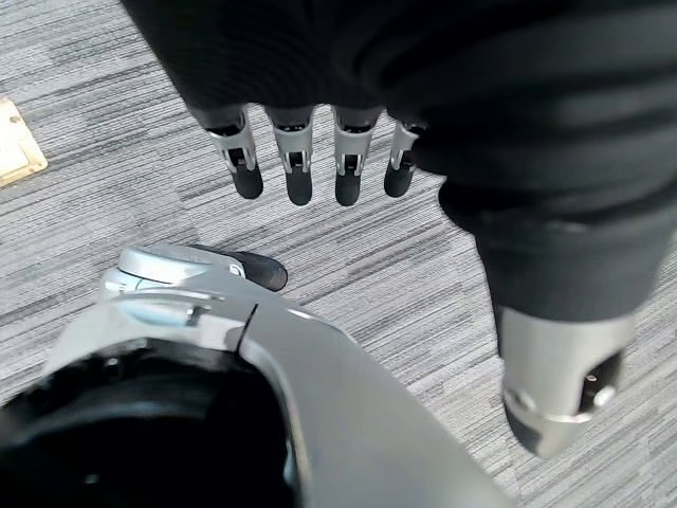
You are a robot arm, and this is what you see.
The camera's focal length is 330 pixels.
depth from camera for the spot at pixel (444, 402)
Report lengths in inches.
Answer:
29.1 inches
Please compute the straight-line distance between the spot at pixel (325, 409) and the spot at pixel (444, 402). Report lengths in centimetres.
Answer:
71.8 centimetres
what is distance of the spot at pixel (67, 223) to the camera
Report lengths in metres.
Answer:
0.528 metres
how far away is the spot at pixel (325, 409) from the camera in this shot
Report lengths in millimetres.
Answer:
104 millimetres
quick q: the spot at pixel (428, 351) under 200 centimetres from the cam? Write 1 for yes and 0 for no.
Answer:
1
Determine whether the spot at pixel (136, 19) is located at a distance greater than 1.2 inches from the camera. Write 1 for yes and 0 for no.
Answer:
1
